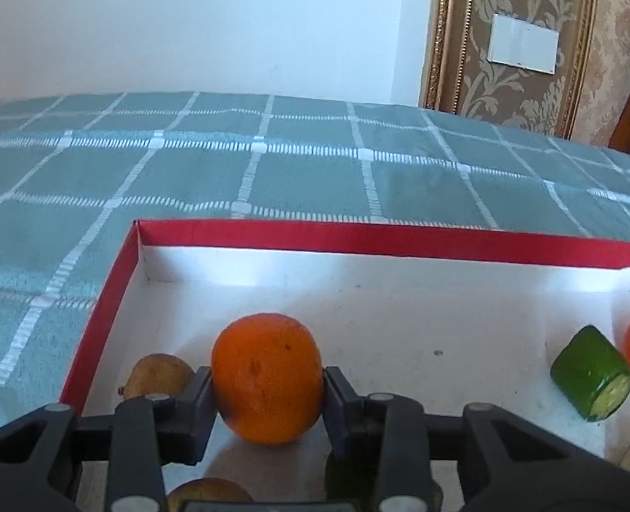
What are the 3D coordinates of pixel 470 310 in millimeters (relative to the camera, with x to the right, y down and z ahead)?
(79, 27, 220)

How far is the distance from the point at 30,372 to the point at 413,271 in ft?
0.606

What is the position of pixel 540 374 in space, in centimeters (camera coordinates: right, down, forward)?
(10.7, 5.4, 19.1)

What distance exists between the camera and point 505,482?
0.063 meters

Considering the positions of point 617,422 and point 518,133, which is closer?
point 617,422

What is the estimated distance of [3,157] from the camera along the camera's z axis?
33.3cm

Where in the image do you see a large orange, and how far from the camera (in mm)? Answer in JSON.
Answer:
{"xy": [267, 377], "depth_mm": 122}

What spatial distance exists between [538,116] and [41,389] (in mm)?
925

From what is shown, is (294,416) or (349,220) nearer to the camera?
(294,416)

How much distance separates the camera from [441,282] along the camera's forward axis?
0.750 ft

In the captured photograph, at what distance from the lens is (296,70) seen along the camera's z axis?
719 mm

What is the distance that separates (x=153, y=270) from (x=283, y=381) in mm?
113

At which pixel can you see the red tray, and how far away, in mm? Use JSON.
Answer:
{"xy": [380, 232], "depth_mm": 218}

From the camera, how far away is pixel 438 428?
0.093 m

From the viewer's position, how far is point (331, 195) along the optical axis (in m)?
0.319

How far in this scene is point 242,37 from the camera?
66.4 cm

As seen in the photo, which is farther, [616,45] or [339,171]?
[616,45]

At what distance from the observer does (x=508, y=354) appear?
0.653 feet

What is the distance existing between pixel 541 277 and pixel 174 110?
38.0 cm
